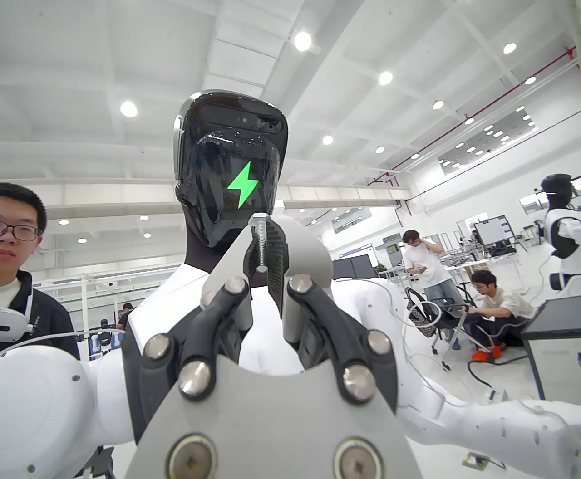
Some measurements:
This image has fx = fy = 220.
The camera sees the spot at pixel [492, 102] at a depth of 449.0 cm.
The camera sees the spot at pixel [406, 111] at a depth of 451.8 cm.
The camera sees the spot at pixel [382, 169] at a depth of 631.0 cm.
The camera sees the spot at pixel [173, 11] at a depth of 232.5 cm.
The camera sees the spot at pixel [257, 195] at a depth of 31.4 cm.
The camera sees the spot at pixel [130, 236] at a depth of 562.3 cm.
